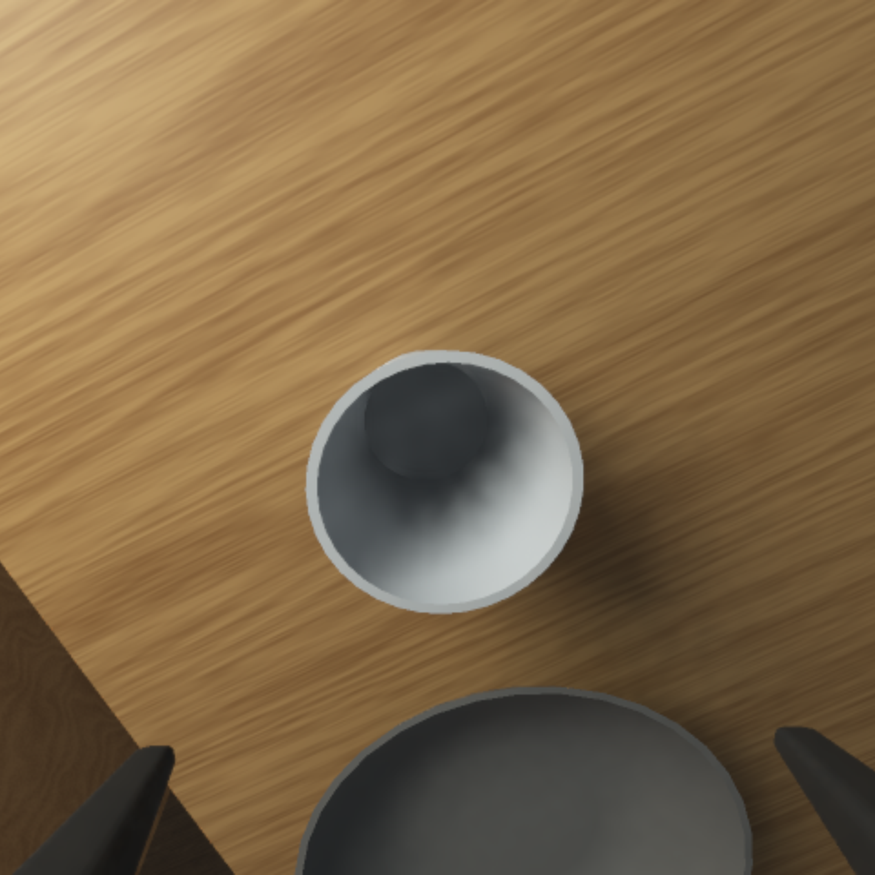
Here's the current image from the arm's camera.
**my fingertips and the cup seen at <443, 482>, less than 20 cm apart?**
yes

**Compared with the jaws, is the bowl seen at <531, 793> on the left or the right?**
right

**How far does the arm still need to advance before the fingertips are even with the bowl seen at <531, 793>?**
14.2 cm

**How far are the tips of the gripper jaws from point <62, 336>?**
20.7 cm

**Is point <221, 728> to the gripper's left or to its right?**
left

